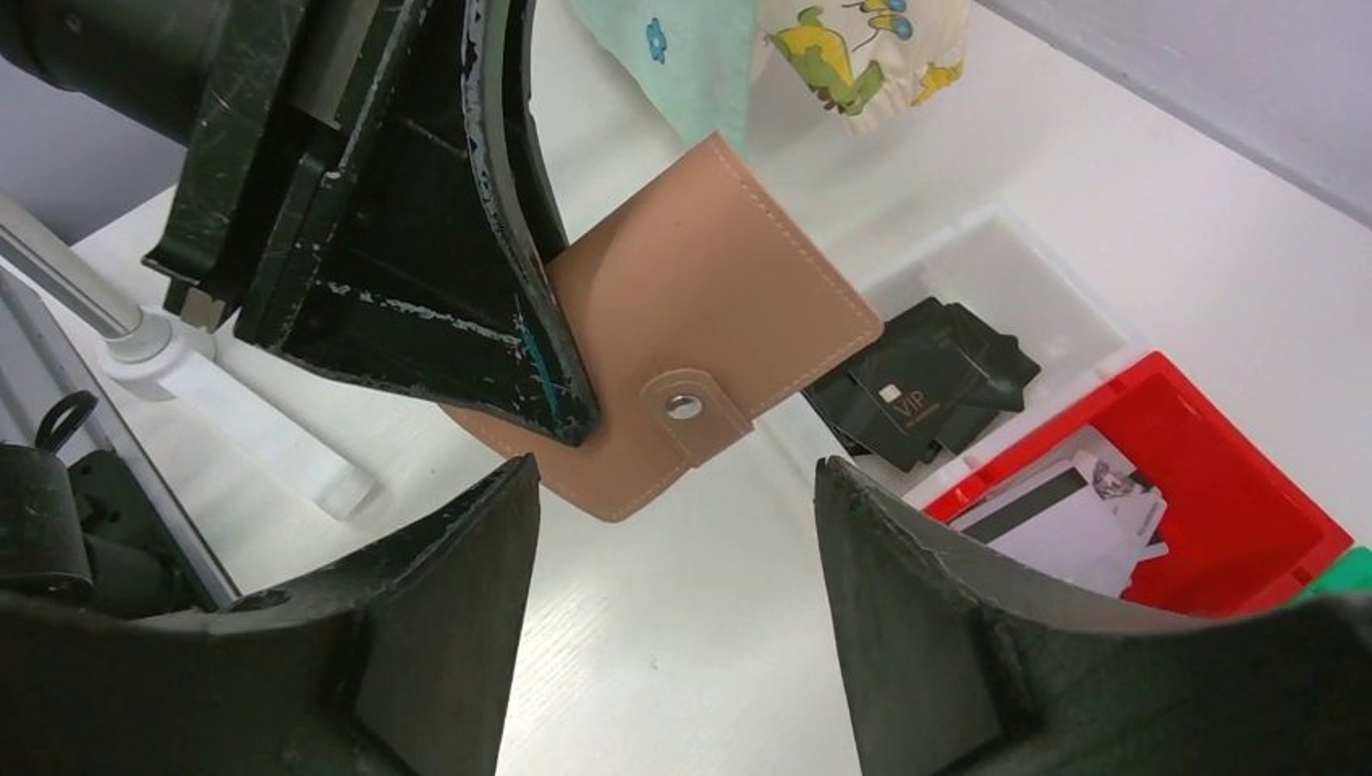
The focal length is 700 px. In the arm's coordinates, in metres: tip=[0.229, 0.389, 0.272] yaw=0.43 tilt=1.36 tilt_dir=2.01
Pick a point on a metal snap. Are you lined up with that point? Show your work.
Metal snap: at (685, 406)
Going straight down, the gripper lands at: (689, 635)
Offset right in the image ≈ 0.001 m
Offset up in the image ≈ 0.029 m
Image right, in the arm's axes = (cos(yaw), sin(yaw)) = (cos(0.43), sin(0.43)) = (0.909, 0.417)
Image up, in the arm's axes = (-sin(yaw), cos(yaw)) = (-0.417, 0.909)
Move = offset right · image right + offset up · image up = 0.001 · (0.909, 0.417) + 0.029 · (-0.417, 0.909) = (-0.011, 0.027) m
Goal = tip + move = (0.229, 0.389) + (-0.011, 0.027) = (0.218, 0.416) m
Distance to move = √((-0.011)² + 0.027²) = 0.029 m
Lined up (within 0.02 m)? 0.029 ≥ 0.02, so no
